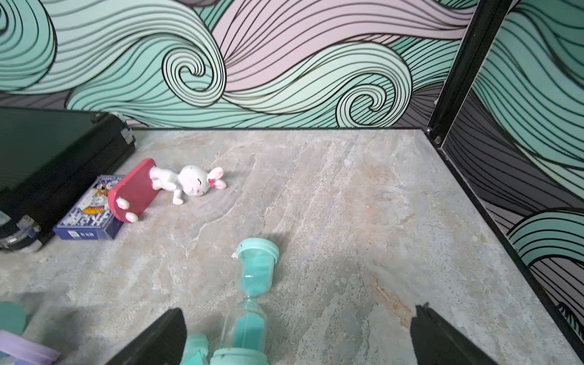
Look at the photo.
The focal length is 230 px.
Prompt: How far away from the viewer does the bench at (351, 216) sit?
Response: 31.2 centimeters

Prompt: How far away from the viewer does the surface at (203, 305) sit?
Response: 23.2 centimeters

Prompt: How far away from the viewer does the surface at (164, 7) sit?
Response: 38.0 centimeters

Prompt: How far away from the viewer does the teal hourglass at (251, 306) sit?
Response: 20.7 centimeters

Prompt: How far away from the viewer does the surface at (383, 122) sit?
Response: 50.4 centimeters

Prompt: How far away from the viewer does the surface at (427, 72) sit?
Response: 44.0 centimeters

